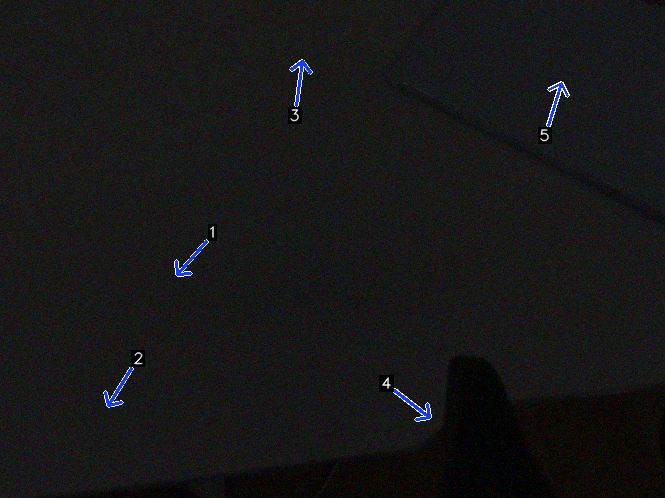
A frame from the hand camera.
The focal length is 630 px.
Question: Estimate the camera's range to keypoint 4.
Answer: 46.2 centimeters

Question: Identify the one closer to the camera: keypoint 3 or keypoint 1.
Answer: keypoint 1

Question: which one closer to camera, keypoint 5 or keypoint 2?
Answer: keypoint 2

